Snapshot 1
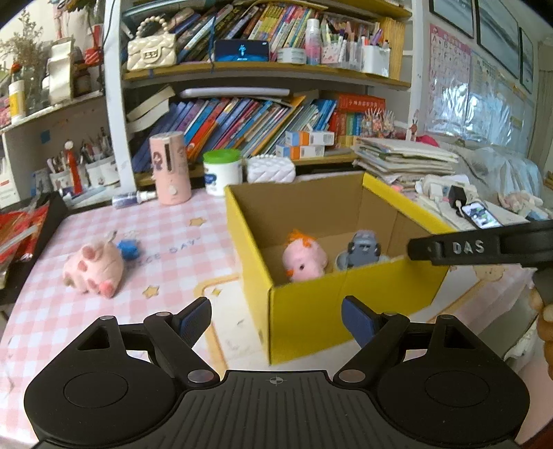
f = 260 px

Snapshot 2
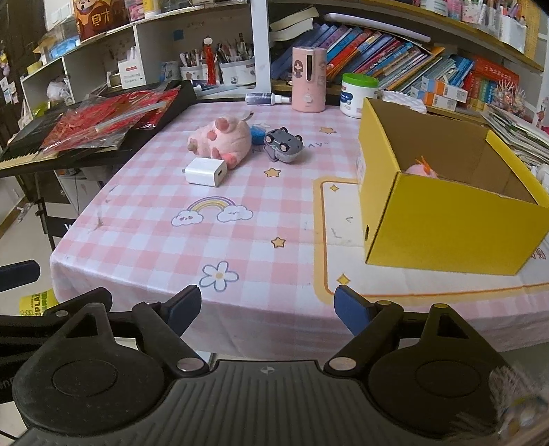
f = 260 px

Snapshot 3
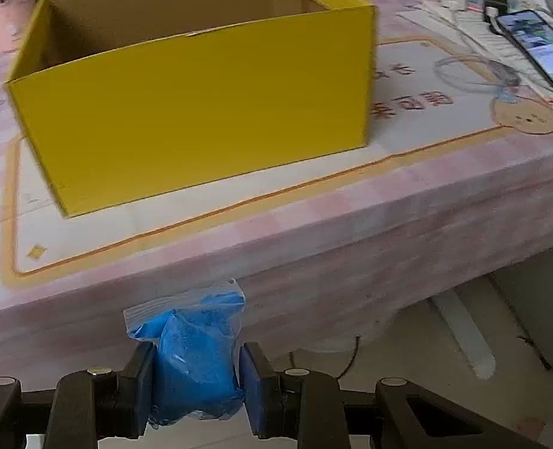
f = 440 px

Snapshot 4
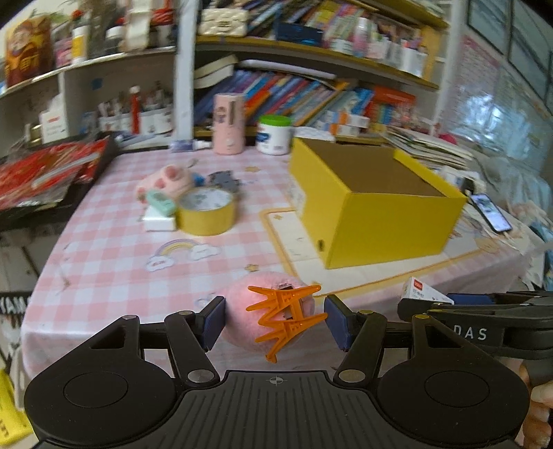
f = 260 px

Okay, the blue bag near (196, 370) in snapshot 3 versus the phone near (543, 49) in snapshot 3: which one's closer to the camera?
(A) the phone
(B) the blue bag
(B) the blue bag
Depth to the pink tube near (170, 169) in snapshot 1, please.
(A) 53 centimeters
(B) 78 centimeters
(A) 53 centimeters
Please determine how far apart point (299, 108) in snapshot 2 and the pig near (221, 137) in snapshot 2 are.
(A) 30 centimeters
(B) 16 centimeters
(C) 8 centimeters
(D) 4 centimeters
(A) 30 centimeters
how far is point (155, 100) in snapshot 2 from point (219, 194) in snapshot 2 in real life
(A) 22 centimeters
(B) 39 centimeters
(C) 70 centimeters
(B) 39 centimeters
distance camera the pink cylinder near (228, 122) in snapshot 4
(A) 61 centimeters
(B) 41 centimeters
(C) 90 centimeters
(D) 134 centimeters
(A) 61 centimeters
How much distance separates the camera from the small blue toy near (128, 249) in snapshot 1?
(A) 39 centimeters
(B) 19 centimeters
(A) 39 centimeters
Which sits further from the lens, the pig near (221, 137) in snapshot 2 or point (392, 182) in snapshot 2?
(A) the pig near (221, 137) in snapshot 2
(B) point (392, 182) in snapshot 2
(A) the pig near (221, 137) in snapshot 2
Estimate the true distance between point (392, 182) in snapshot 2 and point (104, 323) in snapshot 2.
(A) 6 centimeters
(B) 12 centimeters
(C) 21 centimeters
(C) 21 centimeters
